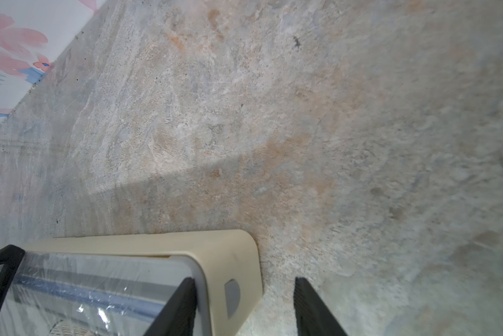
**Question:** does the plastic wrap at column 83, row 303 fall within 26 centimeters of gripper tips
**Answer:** yes

